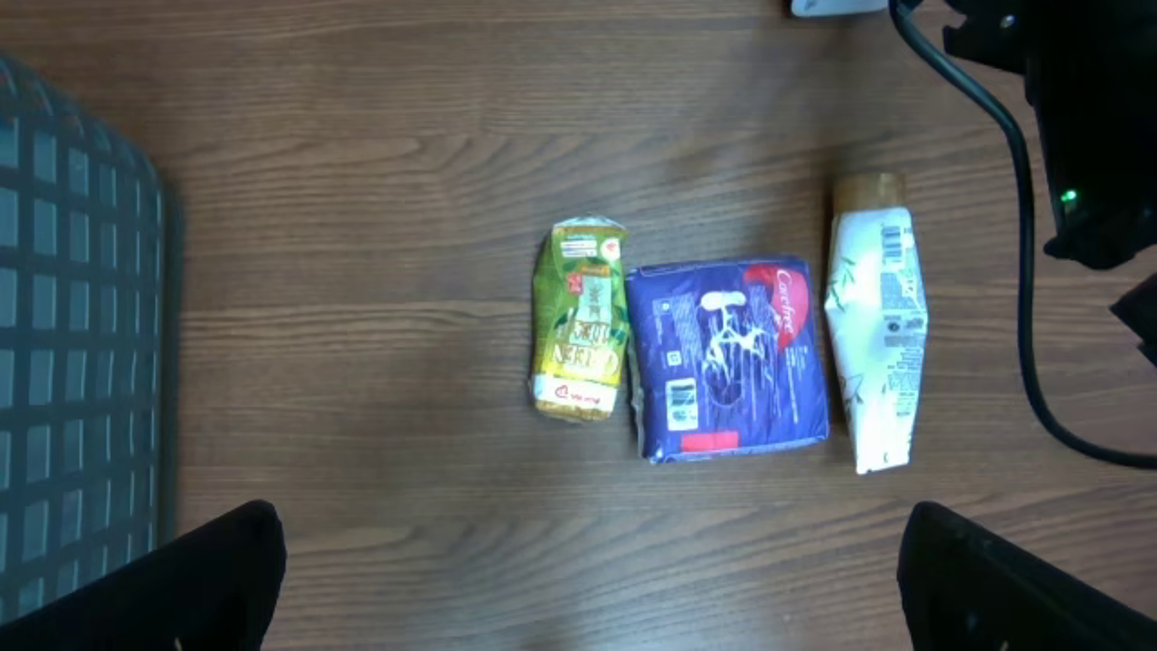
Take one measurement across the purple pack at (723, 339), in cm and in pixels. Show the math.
Real size ~ 12.3 cm
Opposite edges: (715, 263), (735, 452)
Apparent size = sqrt((735 - 715)**2 + (452 - 263)**2) = 190 px
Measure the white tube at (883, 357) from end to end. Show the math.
Real size ~ 20.6 cm
Opposite edges: (854, 177), (901, 464)
Apparent size = sqrt((901 - 854)**2 + (464 - 177)**2) = 291 px
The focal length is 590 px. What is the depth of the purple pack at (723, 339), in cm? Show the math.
Distance = focal length * real size / apparent size = 590 * 12.3 / 190 = 38.2 cm
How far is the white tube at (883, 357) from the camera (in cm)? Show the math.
Distance = focal length * real size / apparent size = 590 * 20.6 / 291 = 41.8 cm
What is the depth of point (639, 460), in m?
0.434
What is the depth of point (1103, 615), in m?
0.061
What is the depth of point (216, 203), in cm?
42.9
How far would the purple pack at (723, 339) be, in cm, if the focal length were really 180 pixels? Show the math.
Distance = focal length * real size / apparent size = 180 * 12.3 / 190 = 11.7 cm
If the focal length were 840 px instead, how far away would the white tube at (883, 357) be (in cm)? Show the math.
Distance = focal length * real size / apparent size = 840 * 20.6 / 291 = 59.5 cm
